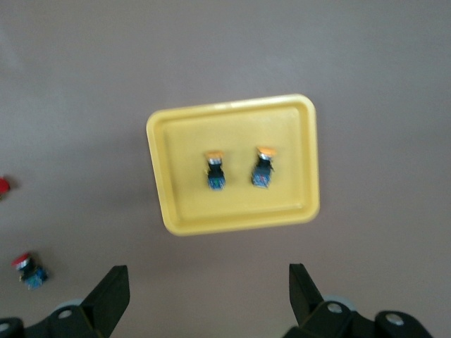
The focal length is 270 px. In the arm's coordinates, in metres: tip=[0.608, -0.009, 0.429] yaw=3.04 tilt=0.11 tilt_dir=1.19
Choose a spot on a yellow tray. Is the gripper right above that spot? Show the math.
Yellow tray: at (277, 122)
Where the gripper would land: (226, 153)
Error right in the image ≈ 0.107 m
Error up in the image ≈ 0.063 m
Image right, in the arm's axes = (cos(yaw), sin(yaw)) = (cos(3.04), sin(3.04)) = (-0.995, 0.101)
Image up, in the arm's axes = (-sin(yaw), cos(yaw)) = (-0.101, -0.995)
Move = error right · image right + error up · image up = 0.107 · (-0.995, 0.101) + 0.063 · (-0.101, -0.995) = (-0.113, -0.052) m
New position = tip + move = (0.608, -0.009) + (-0.113, -0.052) = (0.495, -0.061) m
Distance to move = √((-0.113)² + (-0.052)²) = 0.124 m
Lined up (within 0.02 m)? 0.124 ≥ 0.02, so no
